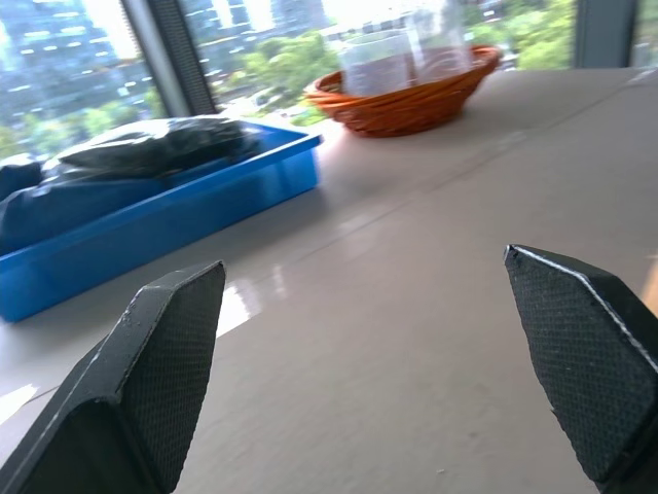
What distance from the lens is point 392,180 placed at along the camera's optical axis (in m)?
0.432

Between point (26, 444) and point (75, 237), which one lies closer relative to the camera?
point (26, 444)

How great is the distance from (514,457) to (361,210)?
263 millimetres

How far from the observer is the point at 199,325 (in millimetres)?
84

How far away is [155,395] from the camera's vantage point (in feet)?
0.216

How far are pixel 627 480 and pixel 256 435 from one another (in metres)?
0.157

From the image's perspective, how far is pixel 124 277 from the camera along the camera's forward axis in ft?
1.229

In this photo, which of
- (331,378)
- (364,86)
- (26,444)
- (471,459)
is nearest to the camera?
(26,444)

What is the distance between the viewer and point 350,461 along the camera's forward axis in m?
0.167

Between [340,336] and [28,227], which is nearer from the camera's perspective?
[340,336]

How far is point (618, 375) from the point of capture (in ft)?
0.211

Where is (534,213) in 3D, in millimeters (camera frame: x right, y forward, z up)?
(158, 310, 27)

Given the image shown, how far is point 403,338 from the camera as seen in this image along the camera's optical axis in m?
0.224

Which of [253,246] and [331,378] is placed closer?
[331,378]

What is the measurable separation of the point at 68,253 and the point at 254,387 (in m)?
0.235

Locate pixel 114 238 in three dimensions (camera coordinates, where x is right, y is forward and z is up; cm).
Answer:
(-19.2, 36.0, 0.9)

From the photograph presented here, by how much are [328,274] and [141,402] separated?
241 mm

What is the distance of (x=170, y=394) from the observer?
0.229 ft

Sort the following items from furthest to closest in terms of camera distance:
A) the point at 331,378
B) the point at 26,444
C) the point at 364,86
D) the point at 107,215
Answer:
the point at 364,86, the point at 107,215, the point at 331,378, the point at 26,444

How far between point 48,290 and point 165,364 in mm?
350

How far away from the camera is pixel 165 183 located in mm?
390

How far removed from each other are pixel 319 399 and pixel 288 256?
0.518ft

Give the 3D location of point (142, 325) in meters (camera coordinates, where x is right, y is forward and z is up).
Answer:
(-0.031, 0.068, -0.013)
